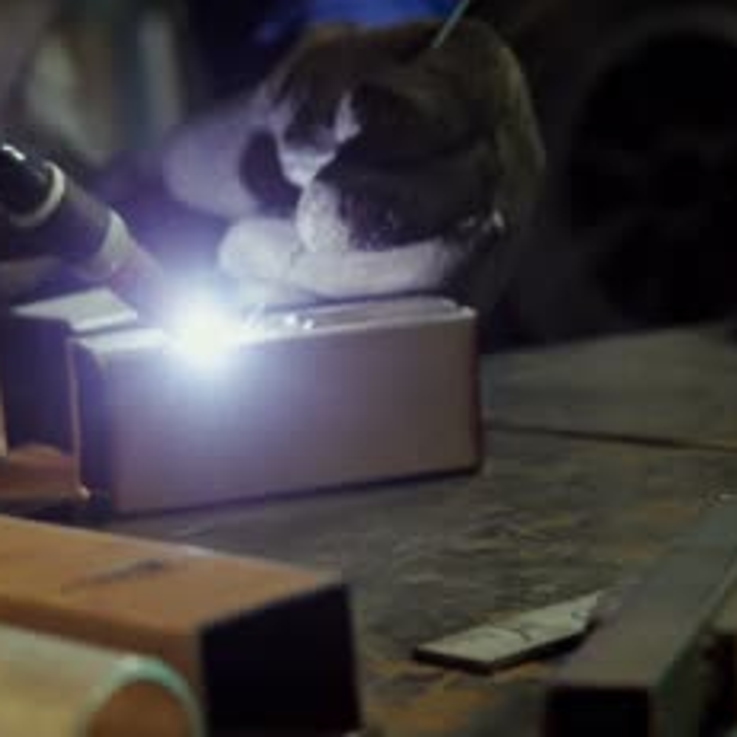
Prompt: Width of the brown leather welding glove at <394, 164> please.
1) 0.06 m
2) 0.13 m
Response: 2)

